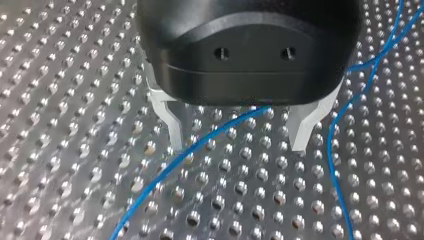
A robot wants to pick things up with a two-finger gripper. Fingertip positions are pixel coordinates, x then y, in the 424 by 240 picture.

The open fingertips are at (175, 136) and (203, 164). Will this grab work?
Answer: Yes

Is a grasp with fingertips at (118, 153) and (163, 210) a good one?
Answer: No

